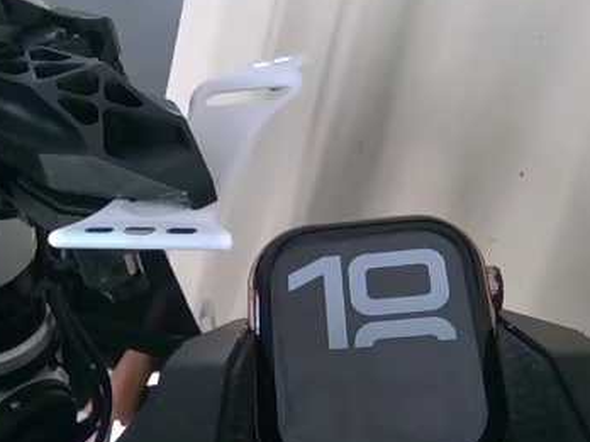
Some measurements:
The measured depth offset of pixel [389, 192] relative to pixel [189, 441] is 7.3 inches.
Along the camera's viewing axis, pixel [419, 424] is 3.3 inches out.
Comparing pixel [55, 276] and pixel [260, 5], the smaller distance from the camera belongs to pixel [55, 276].
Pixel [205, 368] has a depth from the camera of 3.2 inches.
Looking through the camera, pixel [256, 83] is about 6.3 inches away.
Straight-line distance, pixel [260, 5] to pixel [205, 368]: 15.7 inches.
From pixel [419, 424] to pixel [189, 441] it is 1.2 inches.
